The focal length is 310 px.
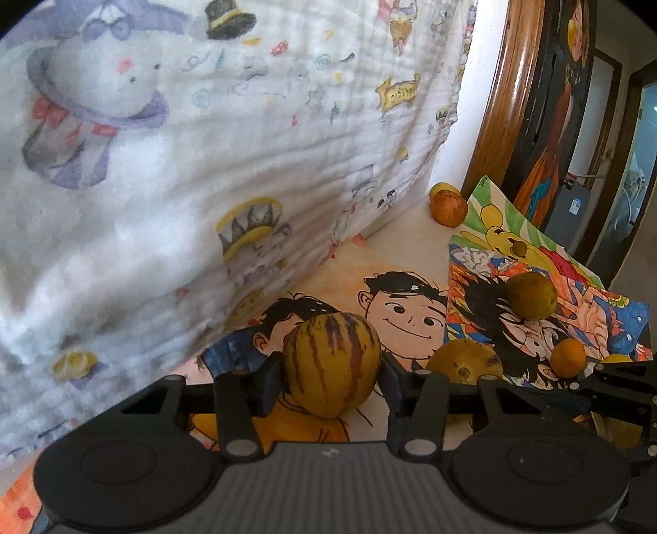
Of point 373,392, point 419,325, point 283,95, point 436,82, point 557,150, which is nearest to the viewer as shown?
point 283,95

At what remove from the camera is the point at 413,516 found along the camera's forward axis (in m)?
0.040

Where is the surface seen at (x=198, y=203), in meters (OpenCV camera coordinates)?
(-0.040, -0.024, 0.082)

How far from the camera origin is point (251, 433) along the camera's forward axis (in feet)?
0.214

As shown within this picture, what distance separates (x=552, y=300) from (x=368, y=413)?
0.766 ft

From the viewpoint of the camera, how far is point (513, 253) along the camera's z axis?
1.527 ft

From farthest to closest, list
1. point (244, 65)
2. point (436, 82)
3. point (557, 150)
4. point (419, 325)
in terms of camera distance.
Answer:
point (557, 150), point (436, 82), point (419, 325), point (244, 65)

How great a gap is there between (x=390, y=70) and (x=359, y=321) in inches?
5.64

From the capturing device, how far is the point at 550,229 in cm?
150.4

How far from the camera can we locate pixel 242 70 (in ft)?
0.232

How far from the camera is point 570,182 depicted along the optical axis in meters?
1.067

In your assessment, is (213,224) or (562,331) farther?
(562,331)

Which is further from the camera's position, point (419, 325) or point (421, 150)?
point (421, 150)

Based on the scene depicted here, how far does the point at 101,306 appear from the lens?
64mm

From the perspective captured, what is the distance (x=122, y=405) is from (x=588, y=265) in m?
2.633

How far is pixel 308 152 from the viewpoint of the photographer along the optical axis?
121 mm

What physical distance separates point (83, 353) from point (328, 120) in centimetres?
12.9

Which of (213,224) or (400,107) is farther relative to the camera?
(400,107)

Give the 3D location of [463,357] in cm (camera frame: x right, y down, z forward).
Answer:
(7.4, 4.1, 15.6)

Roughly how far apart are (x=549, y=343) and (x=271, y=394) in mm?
295

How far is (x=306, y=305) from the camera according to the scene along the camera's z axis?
0.719 feet

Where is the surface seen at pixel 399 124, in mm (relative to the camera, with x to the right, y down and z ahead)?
(48, -114, 191)

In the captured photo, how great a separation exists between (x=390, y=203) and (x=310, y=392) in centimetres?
22.0
